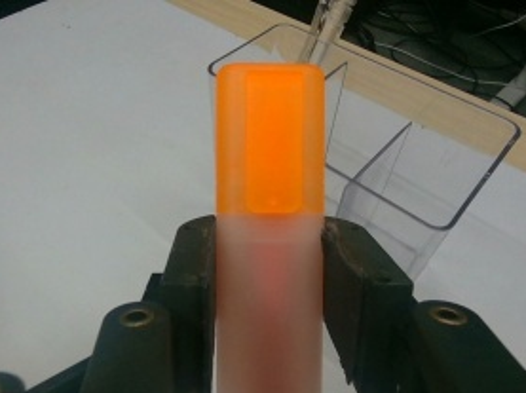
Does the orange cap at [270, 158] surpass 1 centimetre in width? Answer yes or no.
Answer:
Yes.
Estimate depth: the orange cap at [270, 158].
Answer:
The orange cap at [270, 158] sits about 8.3 centimetres away.
